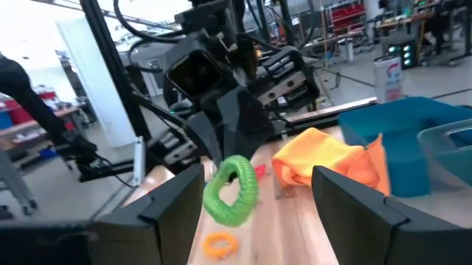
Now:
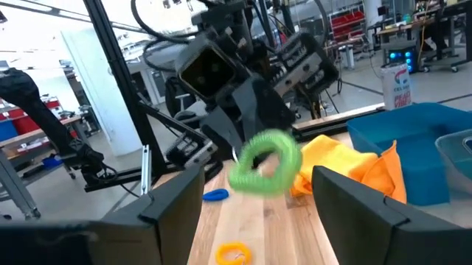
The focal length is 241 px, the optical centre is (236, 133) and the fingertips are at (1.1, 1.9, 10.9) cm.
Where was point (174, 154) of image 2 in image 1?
[156, 147]
